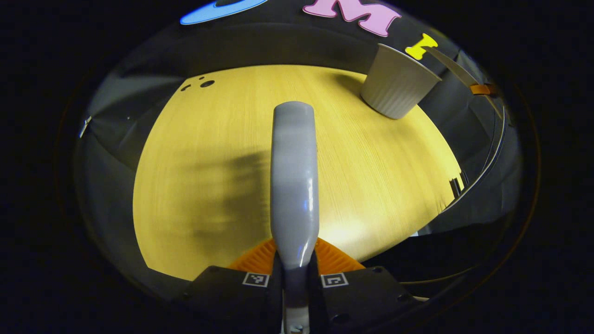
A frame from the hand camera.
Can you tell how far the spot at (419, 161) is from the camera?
Close to 338 millimeters.

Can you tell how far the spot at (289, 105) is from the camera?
Close to 129 millimeters.

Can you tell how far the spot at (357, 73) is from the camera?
Close to 529 millimeters.

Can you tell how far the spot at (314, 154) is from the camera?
Close to 121 millimeters.

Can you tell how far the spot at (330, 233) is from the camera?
Close to 227 millimeters.

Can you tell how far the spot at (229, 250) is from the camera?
Close to 188 millimeters.

